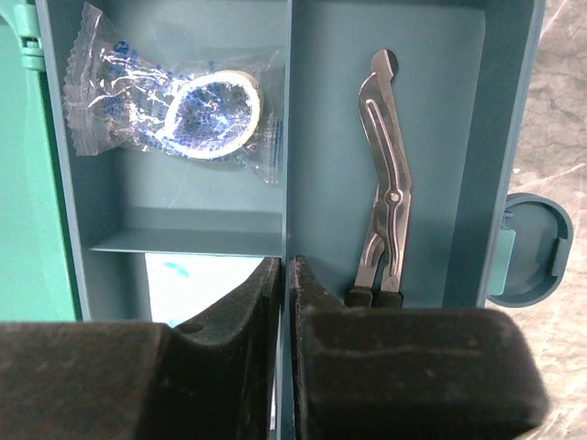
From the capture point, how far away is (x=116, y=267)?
0.15 metres

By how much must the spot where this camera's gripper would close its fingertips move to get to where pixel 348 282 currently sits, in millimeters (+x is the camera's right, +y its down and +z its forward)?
(25, 13, 15)

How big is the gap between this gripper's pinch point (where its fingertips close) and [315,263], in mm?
16

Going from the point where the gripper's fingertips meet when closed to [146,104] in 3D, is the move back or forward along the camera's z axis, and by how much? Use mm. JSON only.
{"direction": "back", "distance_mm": 23}

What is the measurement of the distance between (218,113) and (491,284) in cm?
12.2

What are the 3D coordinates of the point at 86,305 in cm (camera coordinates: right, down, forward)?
(-8.5, 3.5, 14.2)

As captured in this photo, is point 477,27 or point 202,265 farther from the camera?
point 202,265

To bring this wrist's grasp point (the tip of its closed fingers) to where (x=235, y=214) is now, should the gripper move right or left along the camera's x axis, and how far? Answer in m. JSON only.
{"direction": "left", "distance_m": 0.025}

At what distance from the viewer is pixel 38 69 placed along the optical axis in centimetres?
12.0

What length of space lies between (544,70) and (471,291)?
0.589ft

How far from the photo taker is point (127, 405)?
0.105ft

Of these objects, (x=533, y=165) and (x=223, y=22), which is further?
(x=533, y=165)

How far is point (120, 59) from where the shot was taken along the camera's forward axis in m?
0.12

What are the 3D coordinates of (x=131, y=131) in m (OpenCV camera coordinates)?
(-0.061, -0.031, 0.130)

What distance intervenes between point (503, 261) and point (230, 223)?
110mm

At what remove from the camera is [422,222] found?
0.510ft

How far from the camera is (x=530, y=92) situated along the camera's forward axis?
23.6 centimetres

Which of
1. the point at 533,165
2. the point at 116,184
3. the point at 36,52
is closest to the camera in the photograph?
the point at 36,52

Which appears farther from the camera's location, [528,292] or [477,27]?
[528,292]

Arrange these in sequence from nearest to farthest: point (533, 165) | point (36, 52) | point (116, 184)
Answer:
point (36, 52)
point (116, 184)
point (533, 165)

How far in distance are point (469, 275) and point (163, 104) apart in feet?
0.44

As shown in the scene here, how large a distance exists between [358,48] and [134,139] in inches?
3.55

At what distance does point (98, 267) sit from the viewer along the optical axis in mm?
144

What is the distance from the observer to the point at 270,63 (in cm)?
13.4

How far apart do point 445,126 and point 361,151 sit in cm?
3.4

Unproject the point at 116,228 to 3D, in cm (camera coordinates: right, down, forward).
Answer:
(-7.8, 0.5, 15.2)

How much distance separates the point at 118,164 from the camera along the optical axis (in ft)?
0.49
